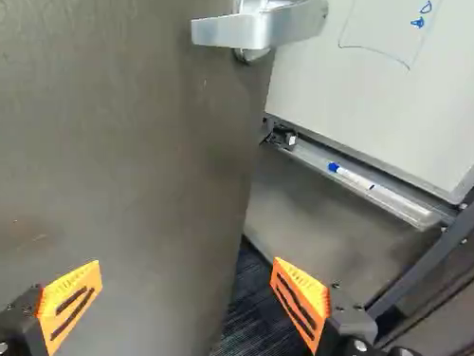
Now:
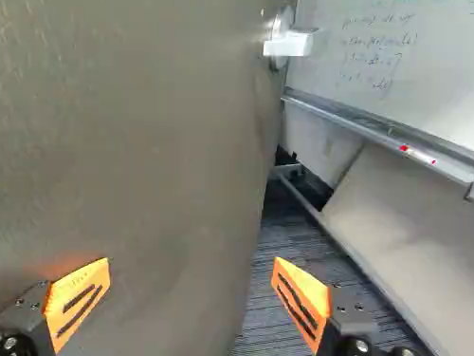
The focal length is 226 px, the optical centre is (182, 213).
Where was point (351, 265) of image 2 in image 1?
hidden
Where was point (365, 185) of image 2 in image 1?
hidden
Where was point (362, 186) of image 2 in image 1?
hidden
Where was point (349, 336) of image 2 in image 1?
on the gripper
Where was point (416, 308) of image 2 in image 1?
[262, 236]
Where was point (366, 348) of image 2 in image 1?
on the gripper
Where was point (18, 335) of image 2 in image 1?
on the gripper
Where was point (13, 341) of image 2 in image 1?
on the gripper
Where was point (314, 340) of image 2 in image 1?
on the gripper
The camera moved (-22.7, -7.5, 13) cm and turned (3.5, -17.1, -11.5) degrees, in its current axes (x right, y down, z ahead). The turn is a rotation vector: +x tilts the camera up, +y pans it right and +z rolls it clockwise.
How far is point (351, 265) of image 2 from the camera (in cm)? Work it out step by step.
Same point in image 1: hidden, so can't triangulate
Depth ≈ 117.9 cm
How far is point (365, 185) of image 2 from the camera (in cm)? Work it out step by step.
Same point in image 1: hidden, so can't triangulate
Depth ≈ 115.3 cm
